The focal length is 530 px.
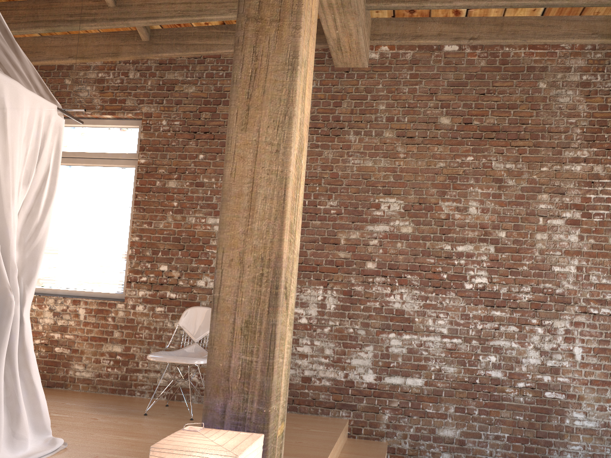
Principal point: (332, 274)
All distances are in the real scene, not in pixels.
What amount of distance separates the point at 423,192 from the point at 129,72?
3110 mm

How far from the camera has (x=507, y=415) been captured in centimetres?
445

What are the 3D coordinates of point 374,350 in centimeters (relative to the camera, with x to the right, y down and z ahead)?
(38, 67, 464)

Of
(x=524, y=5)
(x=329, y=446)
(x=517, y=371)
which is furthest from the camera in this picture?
(x=517, y=371)

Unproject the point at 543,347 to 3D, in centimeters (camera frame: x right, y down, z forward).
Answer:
(179, 62, 444)

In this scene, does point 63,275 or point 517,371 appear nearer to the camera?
point 517,371

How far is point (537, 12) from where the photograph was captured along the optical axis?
4516mm

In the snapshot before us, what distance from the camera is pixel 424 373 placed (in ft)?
15.0

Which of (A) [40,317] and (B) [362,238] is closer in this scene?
(B) [362,238]

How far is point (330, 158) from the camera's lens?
4815 mm

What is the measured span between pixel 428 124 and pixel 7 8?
388 centimetres

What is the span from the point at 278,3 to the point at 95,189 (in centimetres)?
374

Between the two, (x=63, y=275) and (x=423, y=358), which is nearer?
(x=423, y=358)

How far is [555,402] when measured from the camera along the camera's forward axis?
4.39 meters

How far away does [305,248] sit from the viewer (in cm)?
479

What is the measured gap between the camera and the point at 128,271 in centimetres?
503

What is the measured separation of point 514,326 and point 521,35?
2522 millimetres

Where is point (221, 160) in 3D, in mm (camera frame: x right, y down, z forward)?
(-1042, -1079, 4962)

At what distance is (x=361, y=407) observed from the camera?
463cm

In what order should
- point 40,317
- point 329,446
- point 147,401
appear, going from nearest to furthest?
point 329,446
point 147,401
point 40,317

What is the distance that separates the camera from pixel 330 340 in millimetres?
4705

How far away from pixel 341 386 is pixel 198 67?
3.32 m

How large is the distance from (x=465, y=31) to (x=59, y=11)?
355 cm
